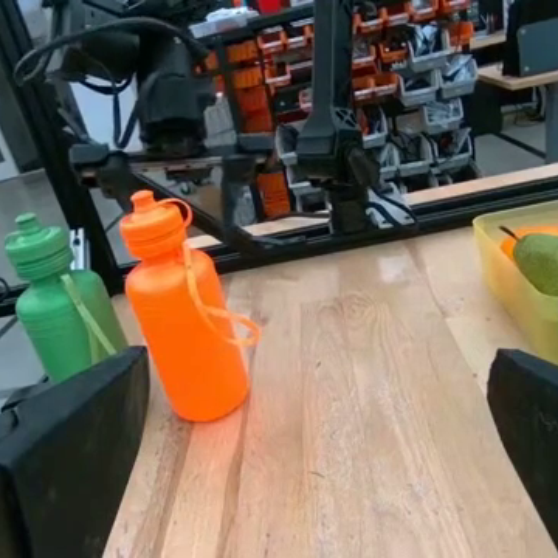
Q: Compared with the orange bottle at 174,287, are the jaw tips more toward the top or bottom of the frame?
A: Bottom.
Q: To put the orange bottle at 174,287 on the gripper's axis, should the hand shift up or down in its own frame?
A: Down.
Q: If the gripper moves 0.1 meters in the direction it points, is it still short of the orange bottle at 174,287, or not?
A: Yes.
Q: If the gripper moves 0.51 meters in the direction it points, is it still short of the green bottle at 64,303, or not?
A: No.
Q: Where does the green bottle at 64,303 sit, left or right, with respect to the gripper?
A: left
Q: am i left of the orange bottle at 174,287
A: No.
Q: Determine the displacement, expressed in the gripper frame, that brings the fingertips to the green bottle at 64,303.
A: Left: 0.173 meters / down: 0.101 meters / forward: 0.270 meters.
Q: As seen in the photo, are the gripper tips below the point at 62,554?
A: No.
